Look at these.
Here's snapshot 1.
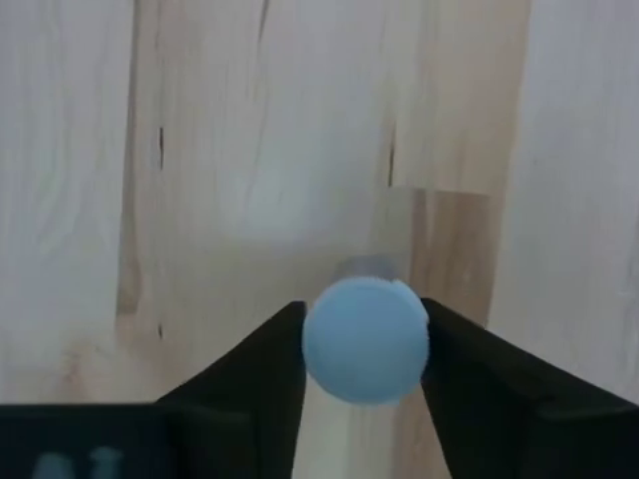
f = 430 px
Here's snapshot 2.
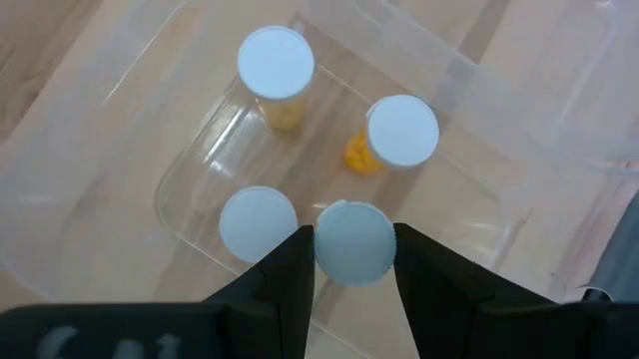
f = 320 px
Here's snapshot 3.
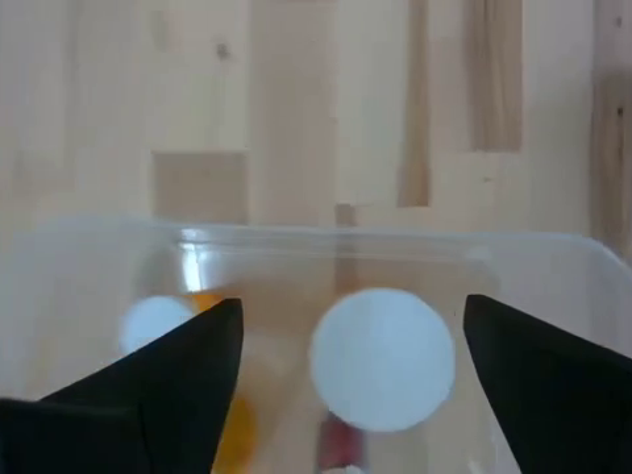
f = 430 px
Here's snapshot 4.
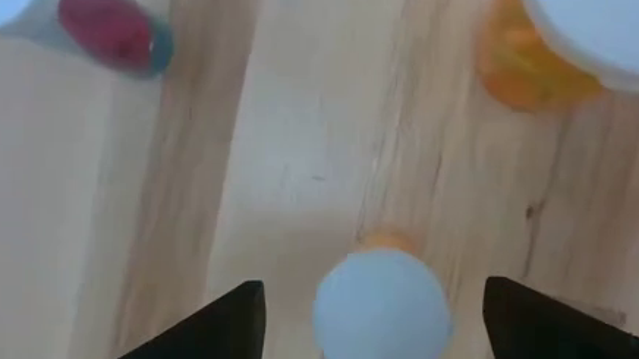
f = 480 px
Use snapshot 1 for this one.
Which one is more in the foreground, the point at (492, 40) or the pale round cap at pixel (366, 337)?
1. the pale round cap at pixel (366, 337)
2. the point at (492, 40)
1.

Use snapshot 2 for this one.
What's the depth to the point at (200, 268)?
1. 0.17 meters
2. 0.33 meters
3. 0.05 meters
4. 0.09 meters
1.

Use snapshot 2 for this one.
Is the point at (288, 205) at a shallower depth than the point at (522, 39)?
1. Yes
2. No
1.

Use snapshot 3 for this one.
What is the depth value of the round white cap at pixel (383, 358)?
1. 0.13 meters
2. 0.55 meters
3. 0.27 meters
1.

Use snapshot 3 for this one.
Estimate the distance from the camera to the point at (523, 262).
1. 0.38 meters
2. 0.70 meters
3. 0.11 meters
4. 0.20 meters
4.

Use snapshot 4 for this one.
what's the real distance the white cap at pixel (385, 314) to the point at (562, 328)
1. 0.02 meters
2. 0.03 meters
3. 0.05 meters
2.

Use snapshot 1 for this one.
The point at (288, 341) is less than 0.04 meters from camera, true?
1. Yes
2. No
2.

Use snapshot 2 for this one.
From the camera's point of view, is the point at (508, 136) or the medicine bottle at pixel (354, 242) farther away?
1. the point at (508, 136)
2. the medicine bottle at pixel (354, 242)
1.

